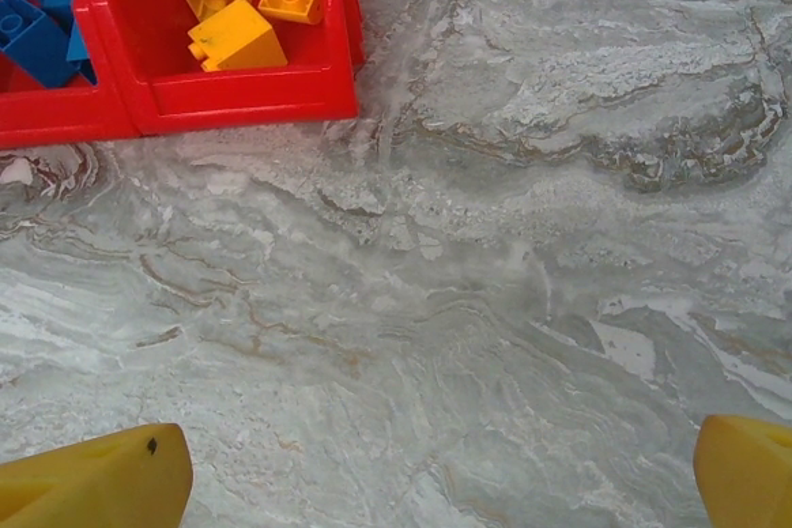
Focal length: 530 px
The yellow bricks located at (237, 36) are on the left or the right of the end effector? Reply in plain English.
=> From the hand's current position, the yellow bricks located at (237, 36) are to the left.
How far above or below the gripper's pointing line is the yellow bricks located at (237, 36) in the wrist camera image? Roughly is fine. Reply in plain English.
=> Viewed through the wrist-mounted camera, the yellow bricks located at (237, 36) are displaced vertically from the gripper's boresight by 52 millimeters up.
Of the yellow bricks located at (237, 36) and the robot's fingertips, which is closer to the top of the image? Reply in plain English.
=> The yellow bricks located at (237, 36) is closer to the top edge than the robot's fingertips.
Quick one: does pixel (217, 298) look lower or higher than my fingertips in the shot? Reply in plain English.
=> In the shot, pixel (217, 298) appears higher than the fingertips.
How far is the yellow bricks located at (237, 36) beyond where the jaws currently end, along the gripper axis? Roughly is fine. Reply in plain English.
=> The yellow bricks located at (237, 36) lie ahead of the gripper tips, along the gripper axis, by 250 millimeters.
